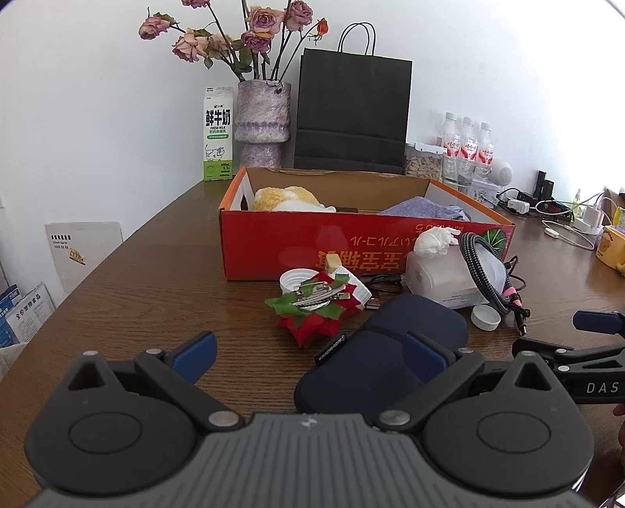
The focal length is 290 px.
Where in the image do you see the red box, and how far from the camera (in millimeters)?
(352, 250), 272 millimeters

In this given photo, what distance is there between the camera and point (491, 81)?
61.9 cm

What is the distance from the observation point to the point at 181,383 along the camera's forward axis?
7.1cm

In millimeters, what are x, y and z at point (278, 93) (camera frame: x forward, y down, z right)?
(564, -370, -70)

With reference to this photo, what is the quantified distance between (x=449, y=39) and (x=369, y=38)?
0.254 m

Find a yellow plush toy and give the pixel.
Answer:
(287, 199)

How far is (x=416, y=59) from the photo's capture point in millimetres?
611

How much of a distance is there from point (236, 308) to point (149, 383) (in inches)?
6.62

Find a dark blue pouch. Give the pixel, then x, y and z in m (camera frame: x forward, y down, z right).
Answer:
[375,352], at (0.163, 0.053, 0.038)

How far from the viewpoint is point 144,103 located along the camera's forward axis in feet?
2.129

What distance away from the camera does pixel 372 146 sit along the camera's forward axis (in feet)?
2.050

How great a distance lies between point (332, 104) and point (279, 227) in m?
0.472

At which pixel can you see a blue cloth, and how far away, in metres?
(426, 208), 0.383 metres

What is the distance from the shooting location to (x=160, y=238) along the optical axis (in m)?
0.360

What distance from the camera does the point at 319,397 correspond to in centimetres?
14.0

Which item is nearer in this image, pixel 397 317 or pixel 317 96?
pixel 397 317

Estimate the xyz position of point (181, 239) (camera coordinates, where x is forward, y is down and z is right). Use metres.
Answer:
(0.358, -0.029, -0.169)

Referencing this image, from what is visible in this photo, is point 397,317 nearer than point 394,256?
Yes

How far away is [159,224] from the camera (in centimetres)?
40.6

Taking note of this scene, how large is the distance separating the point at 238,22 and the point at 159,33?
0.763 feet

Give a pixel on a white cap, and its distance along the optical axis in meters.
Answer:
[485, 317], 0.229 meters

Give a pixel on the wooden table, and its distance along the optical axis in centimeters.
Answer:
[156, 281], 26.6 centimeters
